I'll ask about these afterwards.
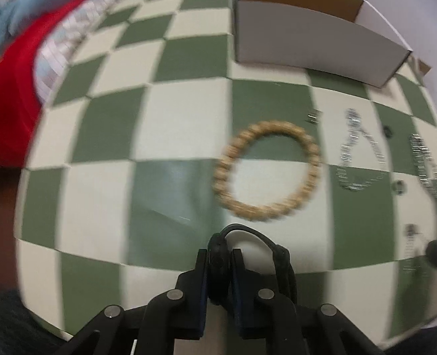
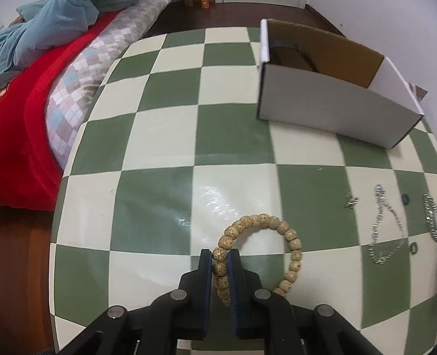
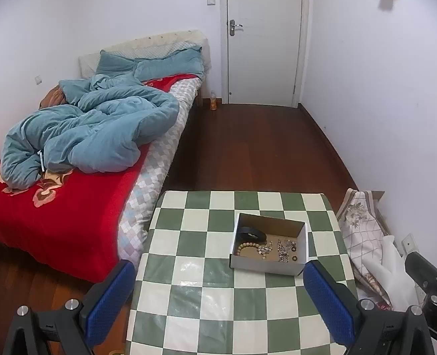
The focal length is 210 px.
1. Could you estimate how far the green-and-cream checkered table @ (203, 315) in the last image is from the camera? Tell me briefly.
Close to 37.5 centimeters.
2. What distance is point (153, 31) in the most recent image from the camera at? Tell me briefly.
Around 174.8 centimeters.
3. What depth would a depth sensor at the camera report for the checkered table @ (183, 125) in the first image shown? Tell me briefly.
Estimated at 15.4 centimeters.
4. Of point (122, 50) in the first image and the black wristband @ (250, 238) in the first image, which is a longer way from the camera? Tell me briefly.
The farther one is point (122, 50) in the first image.
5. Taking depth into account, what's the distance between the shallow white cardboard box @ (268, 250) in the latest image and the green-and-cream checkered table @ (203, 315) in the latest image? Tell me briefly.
Estimated: 23.4 centimeters.
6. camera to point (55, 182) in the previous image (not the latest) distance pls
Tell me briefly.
About 30.6 centimeters.
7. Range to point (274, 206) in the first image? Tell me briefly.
13.1 centimeters.
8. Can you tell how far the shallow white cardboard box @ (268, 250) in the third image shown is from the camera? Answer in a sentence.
The camera is 49.6 centimeters from the shallow white cardboard box @ (268, 250) in the third image shown.
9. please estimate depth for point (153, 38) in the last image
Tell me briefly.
178.0 centimeters.
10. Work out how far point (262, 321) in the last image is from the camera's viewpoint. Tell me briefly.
Close to 35.9 centimeters.
